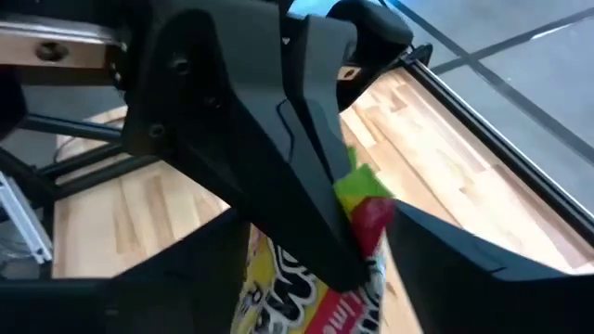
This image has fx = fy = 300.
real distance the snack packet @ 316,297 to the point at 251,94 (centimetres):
6.1
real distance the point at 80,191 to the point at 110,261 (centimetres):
16.6
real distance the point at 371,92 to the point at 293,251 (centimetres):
58.1
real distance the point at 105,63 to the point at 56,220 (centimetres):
57.7
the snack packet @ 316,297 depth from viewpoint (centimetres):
8.9
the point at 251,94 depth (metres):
0.074
